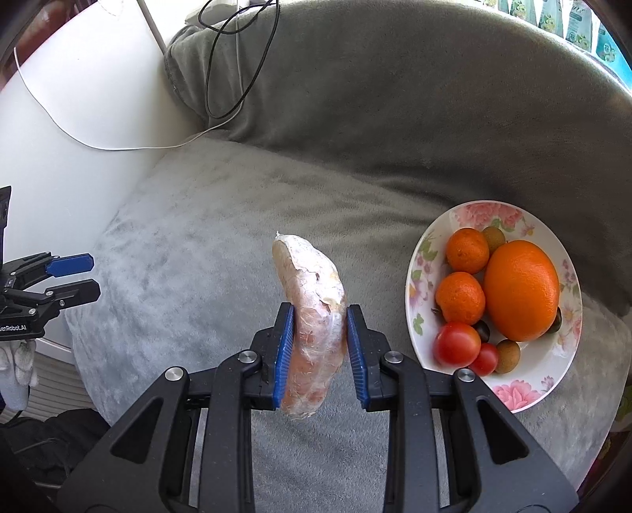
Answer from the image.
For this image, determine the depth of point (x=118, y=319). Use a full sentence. Measured from the camera, point (x=118, y=319) is 22.8 cm away.
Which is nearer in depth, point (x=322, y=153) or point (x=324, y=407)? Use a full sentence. Of point (x=322, y=153) and point (x=324, y=407), the lower depth value goes to point (x=324, y=407).
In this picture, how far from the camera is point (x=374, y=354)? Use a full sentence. Point (x=374, y=354) has a depth from the camera of 8.1 cm.
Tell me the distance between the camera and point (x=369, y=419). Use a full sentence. Judging by eye, point (x=369, y=419) is 14.5 cm from the camera.
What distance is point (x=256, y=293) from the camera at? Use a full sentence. From where the picture was taken, point (x=256, y=293) is about 21.5 cm away.
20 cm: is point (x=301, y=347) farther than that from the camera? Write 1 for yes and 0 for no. 0
